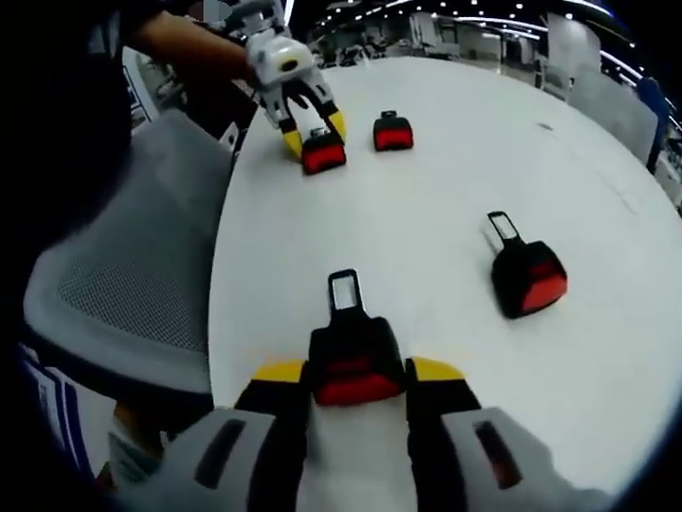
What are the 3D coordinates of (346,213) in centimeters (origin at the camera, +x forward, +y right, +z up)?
(20.5, -0.2, 4.4)

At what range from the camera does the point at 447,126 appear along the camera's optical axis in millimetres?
281

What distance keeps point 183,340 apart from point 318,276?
136 millimetres

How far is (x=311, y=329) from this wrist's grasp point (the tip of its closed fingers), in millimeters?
41

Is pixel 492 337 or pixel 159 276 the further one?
pixel 159 276

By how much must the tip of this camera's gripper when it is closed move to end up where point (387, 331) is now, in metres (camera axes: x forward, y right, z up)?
(-0.002, 0.018, 0.021)

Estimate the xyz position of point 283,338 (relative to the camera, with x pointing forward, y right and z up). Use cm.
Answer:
(14.8, -4.6, -5.5)

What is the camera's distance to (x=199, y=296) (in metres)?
0.203

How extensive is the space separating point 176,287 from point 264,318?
0.110 metres

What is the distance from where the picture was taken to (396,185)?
0.215 m

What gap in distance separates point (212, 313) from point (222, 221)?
0.428 feet

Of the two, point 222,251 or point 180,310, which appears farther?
point 222,251

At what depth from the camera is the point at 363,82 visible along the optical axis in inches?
22.36

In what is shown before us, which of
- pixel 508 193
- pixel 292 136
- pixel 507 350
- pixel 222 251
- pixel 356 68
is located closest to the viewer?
pixel 507 350

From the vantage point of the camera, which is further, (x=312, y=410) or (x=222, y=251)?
(x=222, y=251)

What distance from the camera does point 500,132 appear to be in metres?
0.254

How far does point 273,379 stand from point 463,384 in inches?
3.06

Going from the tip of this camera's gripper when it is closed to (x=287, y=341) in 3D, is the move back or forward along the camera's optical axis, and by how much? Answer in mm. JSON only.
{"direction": "forward", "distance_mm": 21}

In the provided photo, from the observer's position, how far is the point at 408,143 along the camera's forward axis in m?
0.245

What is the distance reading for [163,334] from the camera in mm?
131

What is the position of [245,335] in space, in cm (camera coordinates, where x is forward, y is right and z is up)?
(15.5, -8.0, -5.8)

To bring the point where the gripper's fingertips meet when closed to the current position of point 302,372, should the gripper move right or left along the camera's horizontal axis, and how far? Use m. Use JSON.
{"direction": "left", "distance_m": 0.026}

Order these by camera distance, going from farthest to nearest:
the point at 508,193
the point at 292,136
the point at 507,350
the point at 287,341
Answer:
the point at 292,136, the point at 508,193, the point at 287,341, the point at 507,350

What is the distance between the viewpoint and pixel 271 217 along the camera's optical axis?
0.229m

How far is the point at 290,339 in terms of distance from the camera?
147 millimetres

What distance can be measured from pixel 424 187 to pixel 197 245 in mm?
268

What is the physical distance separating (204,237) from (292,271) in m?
0.163
